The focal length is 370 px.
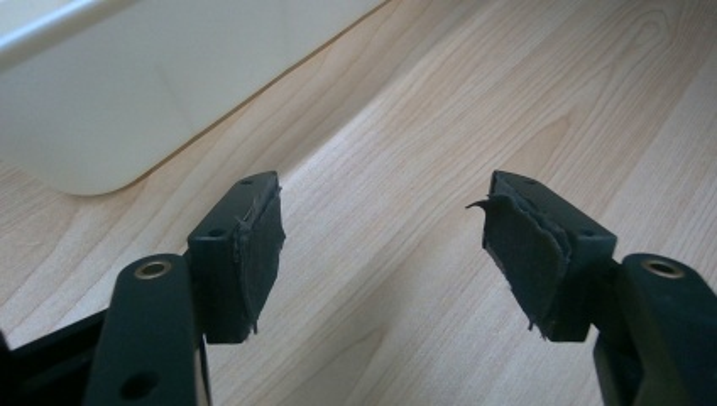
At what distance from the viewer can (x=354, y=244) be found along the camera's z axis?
150mm

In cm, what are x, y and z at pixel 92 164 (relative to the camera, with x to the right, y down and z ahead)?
(-9.7, -1.4, 13.3)

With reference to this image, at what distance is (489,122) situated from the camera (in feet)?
0.596

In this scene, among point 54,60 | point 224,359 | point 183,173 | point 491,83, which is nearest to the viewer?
point 54,60

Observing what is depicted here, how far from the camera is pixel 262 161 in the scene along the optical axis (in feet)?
0.540

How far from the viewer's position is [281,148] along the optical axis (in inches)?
6.62

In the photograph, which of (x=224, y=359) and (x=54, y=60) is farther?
(x=224, y=359)

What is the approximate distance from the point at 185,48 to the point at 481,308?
0.145 meters

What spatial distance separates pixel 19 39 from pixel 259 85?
0.094 metres

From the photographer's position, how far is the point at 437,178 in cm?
16.6

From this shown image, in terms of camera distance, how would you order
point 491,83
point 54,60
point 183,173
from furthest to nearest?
point 491,83 → point 183,173 → point 54,60

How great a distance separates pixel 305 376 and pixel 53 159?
0.114 metres

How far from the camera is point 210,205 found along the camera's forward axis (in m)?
0.154

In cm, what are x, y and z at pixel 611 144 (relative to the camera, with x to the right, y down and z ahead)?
(12.6, -2.9, 18.0)

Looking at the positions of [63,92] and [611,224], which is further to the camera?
[611,224]

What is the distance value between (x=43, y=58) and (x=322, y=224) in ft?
0.331

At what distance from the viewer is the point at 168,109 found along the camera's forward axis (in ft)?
0.463

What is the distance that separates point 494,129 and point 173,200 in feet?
0.498

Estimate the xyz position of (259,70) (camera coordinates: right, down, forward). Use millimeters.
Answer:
(-45, -60, 167)

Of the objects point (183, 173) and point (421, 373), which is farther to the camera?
point (183, 173)

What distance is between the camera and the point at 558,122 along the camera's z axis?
0.604 ft

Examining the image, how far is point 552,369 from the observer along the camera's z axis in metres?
0.134

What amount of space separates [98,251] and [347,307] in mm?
100
